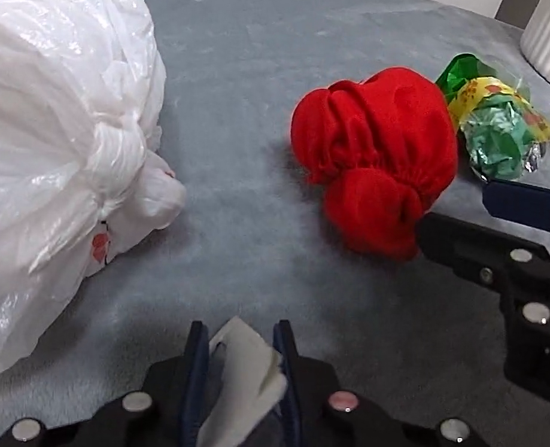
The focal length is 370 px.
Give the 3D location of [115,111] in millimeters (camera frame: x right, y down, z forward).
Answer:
(-42, -31, 88)

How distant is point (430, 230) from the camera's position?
0.127m

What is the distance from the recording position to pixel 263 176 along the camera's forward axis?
18.8 centimetres

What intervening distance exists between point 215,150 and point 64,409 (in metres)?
0.147

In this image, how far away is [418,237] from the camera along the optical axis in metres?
0.133

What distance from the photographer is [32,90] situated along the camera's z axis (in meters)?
0.063

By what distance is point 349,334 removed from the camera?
0.148m

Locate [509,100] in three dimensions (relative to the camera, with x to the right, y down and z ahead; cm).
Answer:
(13.3, -7.0, 16.7)

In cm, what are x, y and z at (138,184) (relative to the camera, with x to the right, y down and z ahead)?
(-4.0, -1.2, 10.3)

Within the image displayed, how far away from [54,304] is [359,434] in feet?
0.328

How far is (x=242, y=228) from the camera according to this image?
170 millimetres

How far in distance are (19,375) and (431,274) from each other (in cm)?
19.5

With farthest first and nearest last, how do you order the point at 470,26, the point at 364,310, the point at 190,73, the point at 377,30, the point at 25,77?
the point at 470,26, the point at 377,30, the point at 190,73, the point at 364,310, the point at 25,77

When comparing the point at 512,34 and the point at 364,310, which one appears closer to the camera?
the point at 364,310

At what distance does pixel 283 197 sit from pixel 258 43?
15.1 centimetres

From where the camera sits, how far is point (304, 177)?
0.191 m

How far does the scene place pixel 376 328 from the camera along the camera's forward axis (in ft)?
0.496

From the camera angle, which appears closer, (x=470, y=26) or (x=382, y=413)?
(x=382, y=413)

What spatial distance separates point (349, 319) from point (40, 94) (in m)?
0.139

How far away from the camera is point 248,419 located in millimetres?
86

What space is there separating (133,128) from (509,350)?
113 millimetres

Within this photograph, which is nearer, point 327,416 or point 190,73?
point 327,416

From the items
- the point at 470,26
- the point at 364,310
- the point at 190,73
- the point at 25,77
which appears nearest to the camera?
the point at 25,77
